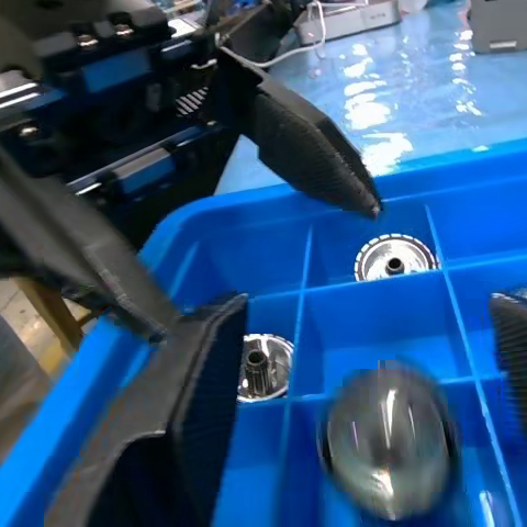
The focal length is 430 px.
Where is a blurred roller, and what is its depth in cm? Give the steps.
Location: (391, 441)
Edge pixels: (324, 458), (449, 425)
Size in pixels = √((449 - 324)² + (458 - 425)²) = 129 px
Actual size ≈ 3.3 cm
Distance from the camera = focal length × actual size / size in pixels = 430 × 3.3 / 129 = 11.0 cm
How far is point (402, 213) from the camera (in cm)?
19.8
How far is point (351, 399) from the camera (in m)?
0.113
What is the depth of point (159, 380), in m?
0.067
